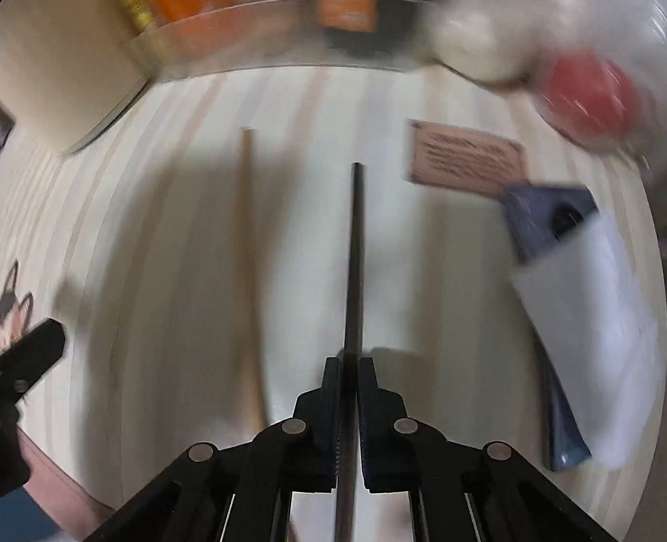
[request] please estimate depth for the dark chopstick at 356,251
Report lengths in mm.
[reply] That's 121 mm.
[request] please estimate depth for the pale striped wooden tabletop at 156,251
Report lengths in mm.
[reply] That's 131 mm.
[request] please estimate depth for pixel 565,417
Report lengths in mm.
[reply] That's 88 mm.
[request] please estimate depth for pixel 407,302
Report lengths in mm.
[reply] That's 113 mm.
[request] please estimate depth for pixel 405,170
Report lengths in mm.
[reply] That's 131 mm.
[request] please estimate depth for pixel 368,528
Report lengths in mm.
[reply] That's 87 mm.
